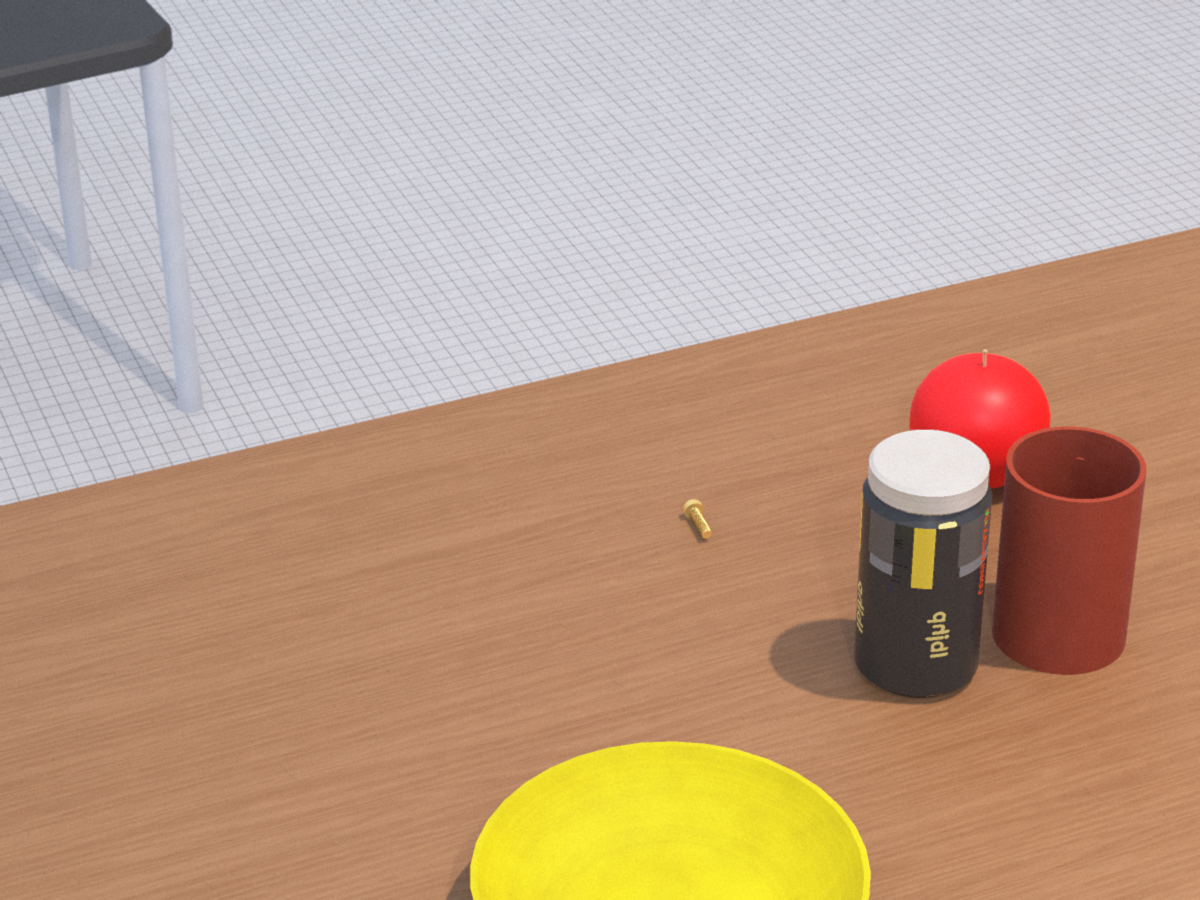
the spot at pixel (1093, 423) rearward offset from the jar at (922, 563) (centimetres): 28
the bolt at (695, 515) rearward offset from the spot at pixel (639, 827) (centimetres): 23
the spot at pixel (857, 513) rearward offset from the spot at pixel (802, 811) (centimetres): 26
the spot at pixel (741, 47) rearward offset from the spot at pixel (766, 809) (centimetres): 250
